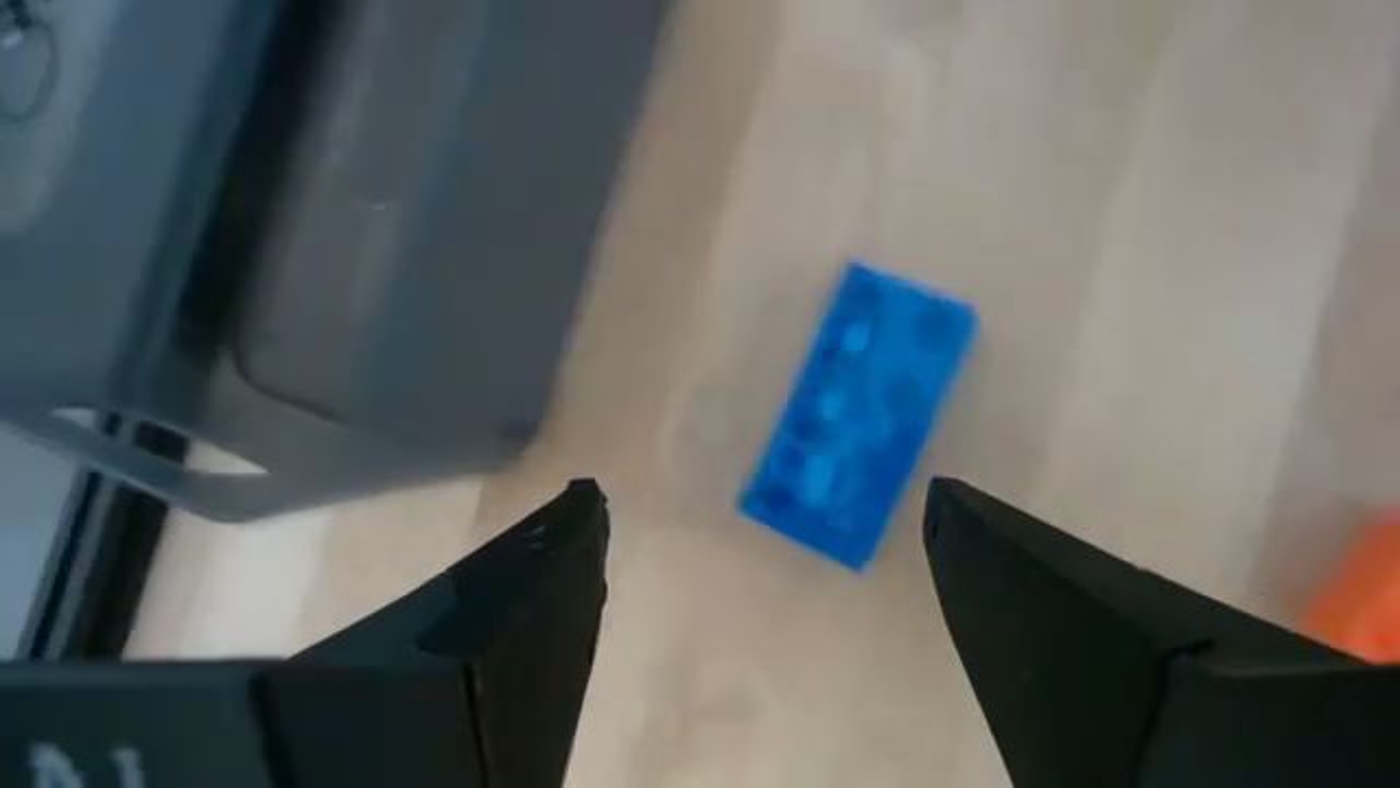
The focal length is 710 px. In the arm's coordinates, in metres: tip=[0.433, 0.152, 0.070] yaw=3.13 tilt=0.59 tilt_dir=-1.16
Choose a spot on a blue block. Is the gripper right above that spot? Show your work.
Blue block: at (860, 412)
Where the gripper would land: (811, 528)
Gap right in the image ≈ 0.012 m
Gap up in the image ≈ 0.025 m
Image right, in the arm's axes = (cos(yaw), sin(yaw)) = (cos(3.13), sin(3.13)) = (-1.000, 0.012)
Image up, in the arm's axes = (-sin(yaw), cos(yaw)) = (-0.012, -1.000)
Move = gap right × image right + gap up × image up = 0.012 × (-1.000, 0.012) + 0.025 × (-0.012, -1.000) = (-0.012, -0.025) m
New position = tip + move = (0.433, 0.152) + (-0.012, -0.025) = (0.421, 0.127) m
Length of the move = √((-0.012)² + (-0.025)²) = 0.028 m
Lined up (within 0.02 m)? 0.028 ≥ 0.02, so no
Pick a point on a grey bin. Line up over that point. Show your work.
Grey bin: at (394, 219)
Where the gripper would land: (811, 528)
Gap right in the image ≈ -0.128 m
Gap up in the image ≈ 0.095 m
Image right, in the arm's axes = (cos(yaw), sin(yaw)) = (cos(3.13), sin(3.13)) = (-1.000, 0.012)
Image up, in the arm's axes = (-sin(yaw), cos(yaw)) = (-0.012, -1.000)
Move = gap right × image right + gap up × image up = -0.128 × (-1.000, 0.012) + 0.095 × (-0.012, -1.000) = (0.127, -0.097) m
New position = tip + move = (0.433, 0.152) + (0.127, -0.097) = (0.560, 0.055) m
Length of the move = √(0.127² + (-0.097)²) = 0.160 m
Lined up before moving (within 0.02 m)? 0.160 ≥ 0.02, so no
